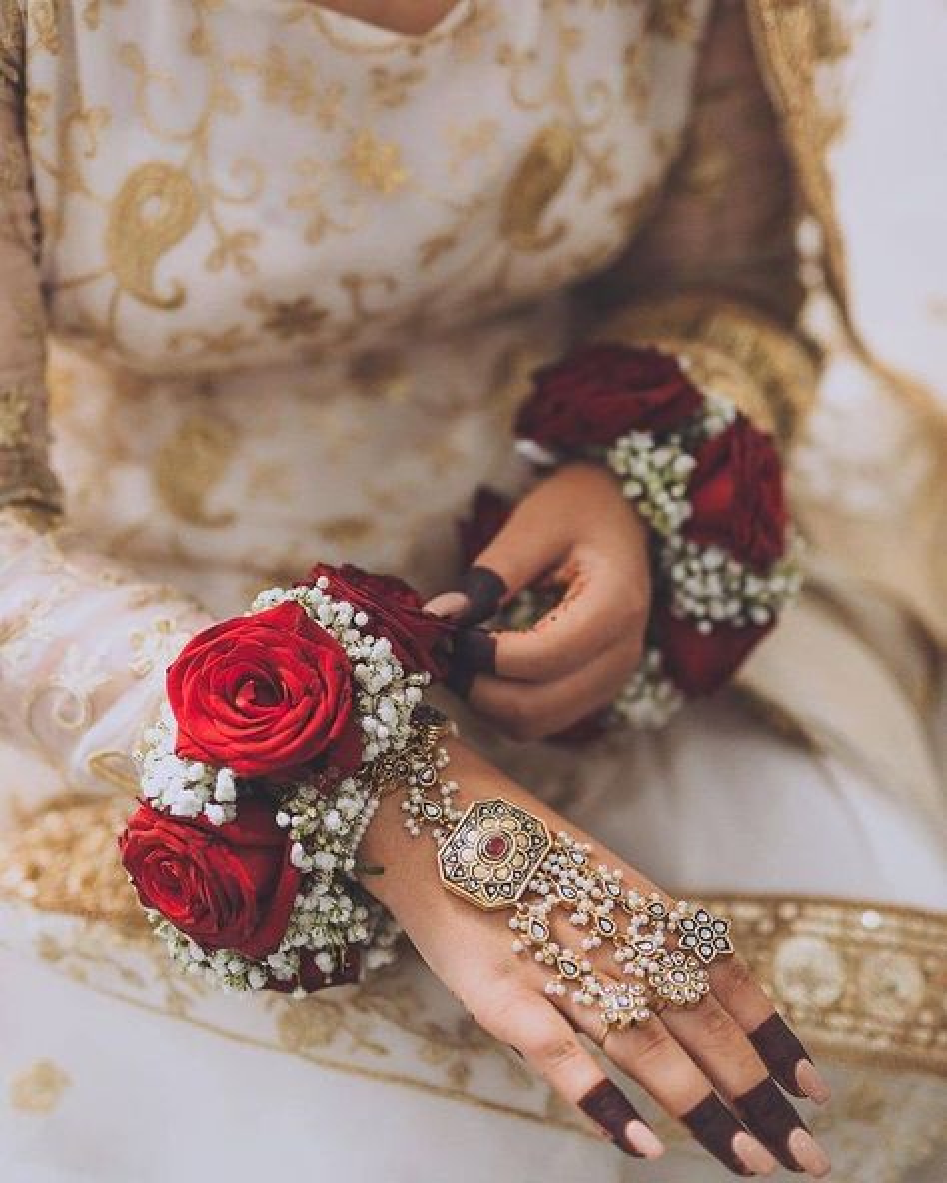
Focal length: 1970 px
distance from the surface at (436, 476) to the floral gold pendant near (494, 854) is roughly 240 millimeters
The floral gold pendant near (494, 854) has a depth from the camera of 634 millimeters.
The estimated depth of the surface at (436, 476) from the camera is 833 millimeters.
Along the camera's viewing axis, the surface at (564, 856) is 639 millimeters out.
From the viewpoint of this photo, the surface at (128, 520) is 799 millimeters away.
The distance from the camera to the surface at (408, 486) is 826 millimeters.
